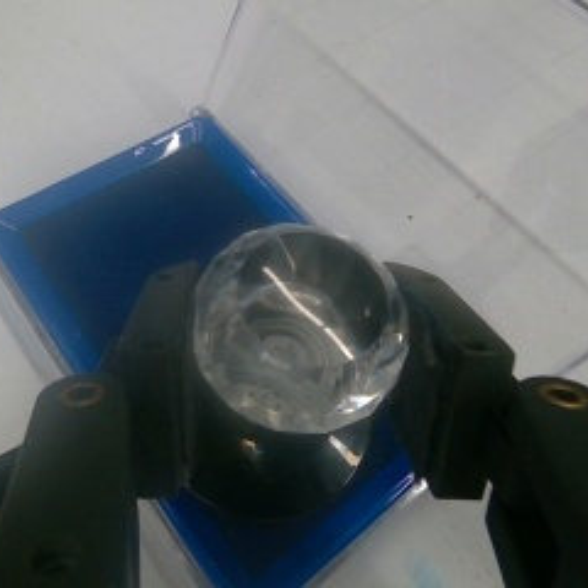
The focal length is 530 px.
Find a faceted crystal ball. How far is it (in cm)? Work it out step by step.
Location: (300, 322)
Endpoints: (194, 329), (405, 329)
Apparent size = 405 − 194 = 211 px
True size ≈ 3.4 cm
Depth = focal length × true size ÷ apparent size = 530 × 3.4 ÷ 211 = 8.5 cm
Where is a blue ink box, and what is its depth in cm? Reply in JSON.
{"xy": [145, 214], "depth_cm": 16.6}
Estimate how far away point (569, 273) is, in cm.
18.7
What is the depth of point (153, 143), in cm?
17.9
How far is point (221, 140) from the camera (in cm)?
18.0
